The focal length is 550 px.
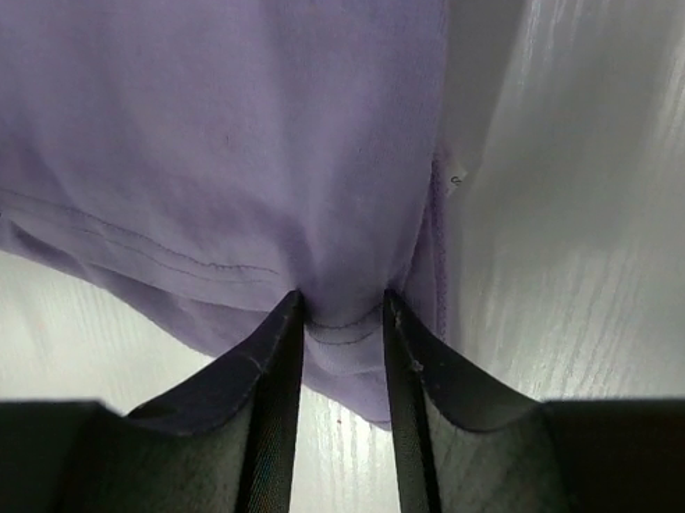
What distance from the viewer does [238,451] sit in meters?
0.06

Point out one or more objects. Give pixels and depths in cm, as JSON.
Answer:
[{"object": "hem", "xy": [340, 332], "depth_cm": 15.3}]

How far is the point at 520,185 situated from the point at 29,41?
14.5 centimetres

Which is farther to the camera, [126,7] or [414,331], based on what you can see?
[126,7]

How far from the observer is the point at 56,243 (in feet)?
0.64

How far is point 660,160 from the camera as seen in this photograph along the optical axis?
0.12 m

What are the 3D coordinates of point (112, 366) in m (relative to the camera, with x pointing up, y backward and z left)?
(-0.051, -0.256, 0.107)

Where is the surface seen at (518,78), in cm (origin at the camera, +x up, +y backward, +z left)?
(4.0, -12.0, -4.0)

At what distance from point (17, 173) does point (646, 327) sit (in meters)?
0.20

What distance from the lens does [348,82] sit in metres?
0.12

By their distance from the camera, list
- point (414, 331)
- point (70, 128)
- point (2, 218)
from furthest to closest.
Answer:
1. point (2, 218)
2. point (70, 128)
3. point (414, 331)

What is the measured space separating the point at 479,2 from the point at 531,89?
23mm

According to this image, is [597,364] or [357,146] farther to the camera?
[597,364]

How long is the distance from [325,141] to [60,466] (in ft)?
0.34

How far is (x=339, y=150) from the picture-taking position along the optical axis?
0.415 ft

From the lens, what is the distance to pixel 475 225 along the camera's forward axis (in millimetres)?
143

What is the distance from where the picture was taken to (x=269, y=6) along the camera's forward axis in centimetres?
11.7

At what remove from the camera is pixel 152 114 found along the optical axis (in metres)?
0.15
